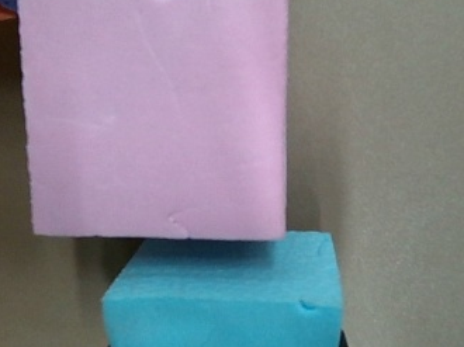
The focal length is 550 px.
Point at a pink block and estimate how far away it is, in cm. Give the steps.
Position in the image: (156, 80)
Edges: (26, 108), (284, 112)
Size in pixels = √((284 - 26)² + (112 - 108)²) = 258 px
Real size ≈ 5.8 cm
Depth = focal length · real size / size in pixels = 550 · 5.8 / 258 = 12.4 cm
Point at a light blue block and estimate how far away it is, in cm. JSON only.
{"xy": [222, 329], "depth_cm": 12.2}
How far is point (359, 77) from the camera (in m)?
0.180
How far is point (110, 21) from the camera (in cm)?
11.9
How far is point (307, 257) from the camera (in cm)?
14.1
